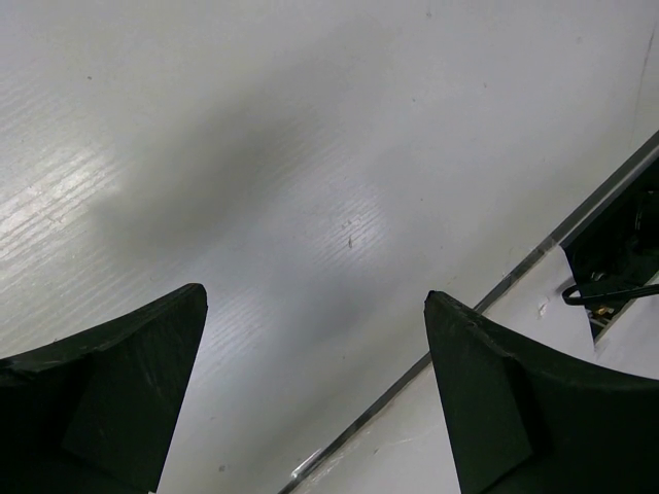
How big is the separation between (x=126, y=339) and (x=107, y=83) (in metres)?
0.147

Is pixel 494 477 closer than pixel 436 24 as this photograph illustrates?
Yes

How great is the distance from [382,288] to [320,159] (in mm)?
95

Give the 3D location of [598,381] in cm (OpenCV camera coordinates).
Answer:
(4.2, 2.0, 6.3)

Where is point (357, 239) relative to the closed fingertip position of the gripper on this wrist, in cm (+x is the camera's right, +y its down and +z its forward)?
(2.4, -2.4, 10.8)

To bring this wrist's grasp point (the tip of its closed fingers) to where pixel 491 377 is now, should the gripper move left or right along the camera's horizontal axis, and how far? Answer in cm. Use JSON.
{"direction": "right", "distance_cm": 4.1}

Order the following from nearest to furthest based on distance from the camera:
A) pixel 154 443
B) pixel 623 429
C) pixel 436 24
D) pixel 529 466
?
pixel 623 429
pixel 529 466
pixel 154 443
pixel 436 24

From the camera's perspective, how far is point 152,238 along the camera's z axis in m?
0.208

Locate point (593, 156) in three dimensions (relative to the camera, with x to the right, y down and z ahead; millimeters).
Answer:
(222, -79, 336)

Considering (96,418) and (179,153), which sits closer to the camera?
(96,418)

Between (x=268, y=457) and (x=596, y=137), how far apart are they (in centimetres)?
35.6

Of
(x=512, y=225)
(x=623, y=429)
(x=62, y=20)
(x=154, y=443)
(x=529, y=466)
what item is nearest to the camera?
(x=623, y=429)

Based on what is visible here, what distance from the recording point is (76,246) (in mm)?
194

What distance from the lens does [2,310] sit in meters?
0.186

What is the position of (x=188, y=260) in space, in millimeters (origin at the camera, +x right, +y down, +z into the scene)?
(-76, 5, 217)

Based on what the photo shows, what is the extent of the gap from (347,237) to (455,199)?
0.087m

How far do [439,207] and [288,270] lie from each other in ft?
0.376

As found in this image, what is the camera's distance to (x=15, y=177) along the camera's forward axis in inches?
7.08

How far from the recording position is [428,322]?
0.144m

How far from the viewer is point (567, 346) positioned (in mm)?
359

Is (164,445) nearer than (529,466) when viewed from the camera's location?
No

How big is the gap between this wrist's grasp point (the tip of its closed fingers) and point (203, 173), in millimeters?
104

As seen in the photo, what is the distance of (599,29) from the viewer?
0.313 meters

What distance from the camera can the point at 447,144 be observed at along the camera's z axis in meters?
0.273

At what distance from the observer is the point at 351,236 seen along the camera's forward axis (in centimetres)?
25.5

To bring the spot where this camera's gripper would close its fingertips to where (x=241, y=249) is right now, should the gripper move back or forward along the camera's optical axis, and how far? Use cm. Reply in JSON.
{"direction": "forward", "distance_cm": 7.9}

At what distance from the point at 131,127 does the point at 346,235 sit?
0.132 meters
